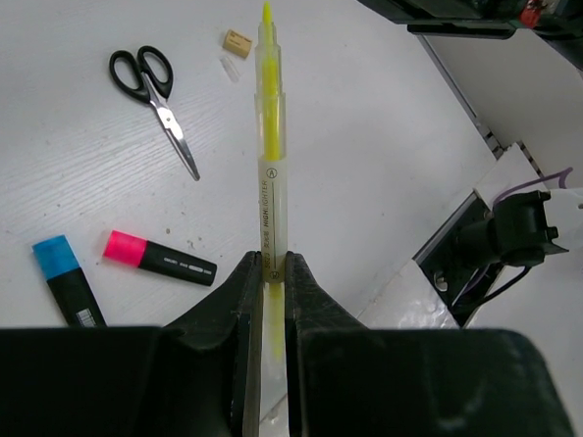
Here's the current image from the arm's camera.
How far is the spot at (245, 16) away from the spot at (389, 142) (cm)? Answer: Approx. 26.6 centimeters
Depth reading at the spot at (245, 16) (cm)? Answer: Approx. 50.5 centimeters
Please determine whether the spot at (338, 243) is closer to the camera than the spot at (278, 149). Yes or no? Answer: No
